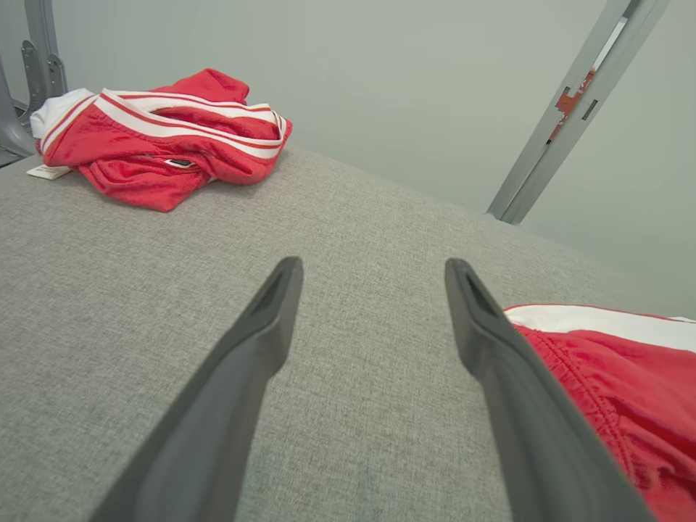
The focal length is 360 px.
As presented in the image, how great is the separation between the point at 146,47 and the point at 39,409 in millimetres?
766

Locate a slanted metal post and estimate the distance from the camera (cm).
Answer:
[567,108], 57.1 cm

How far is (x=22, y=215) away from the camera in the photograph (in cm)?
23.1

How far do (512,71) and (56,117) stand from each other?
61.2cm

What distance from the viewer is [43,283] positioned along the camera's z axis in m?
0.20

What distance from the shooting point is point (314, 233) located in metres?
0.28

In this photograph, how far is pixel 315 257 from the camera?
0.853 feet

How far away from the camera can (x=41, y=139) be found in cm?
26.6

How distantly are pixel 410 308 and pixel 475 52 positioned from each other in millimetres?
518

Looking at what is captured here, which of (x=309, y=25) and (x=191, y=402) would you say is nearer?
(x=191, y=402)

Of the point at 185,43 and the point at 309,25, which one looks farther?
the point at 185,43

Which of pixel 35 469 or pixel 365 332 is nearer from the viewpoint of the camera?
pixel 35 469

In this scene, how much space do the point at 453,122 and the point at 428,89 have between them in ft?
0.24

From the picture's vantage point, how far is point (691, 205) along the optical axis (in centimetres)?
60.6

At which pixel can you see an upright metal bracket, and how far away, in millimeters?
[7, 101], 676 millimeters

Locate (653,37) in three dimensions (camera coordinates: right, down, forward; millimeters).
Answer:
(466, -342, 485)

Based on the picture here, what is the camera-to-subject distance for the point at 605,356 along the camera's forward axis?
21.9 cm

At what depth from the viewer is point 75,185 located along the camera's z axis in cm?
26.7

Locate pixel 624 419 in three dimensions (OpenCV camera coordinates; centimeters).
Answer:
(15.5, 8.9, 18.8)
